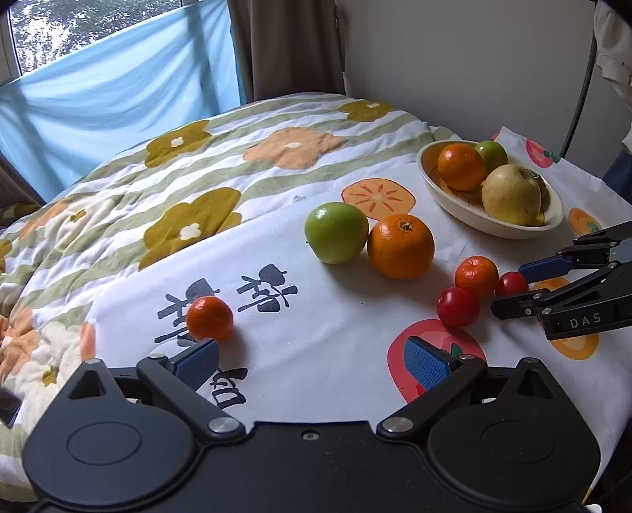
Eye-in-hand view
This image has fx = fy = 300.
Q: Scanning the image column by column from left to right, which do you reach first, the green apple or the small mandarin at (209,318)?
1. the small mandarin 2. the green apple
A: 1
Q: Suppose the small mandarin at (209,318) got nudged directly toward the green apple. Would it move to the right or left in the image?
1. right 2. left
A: 1
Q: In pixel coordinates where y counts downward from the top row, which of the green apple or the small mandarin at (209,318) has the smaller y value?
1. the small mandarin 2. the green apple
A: 2
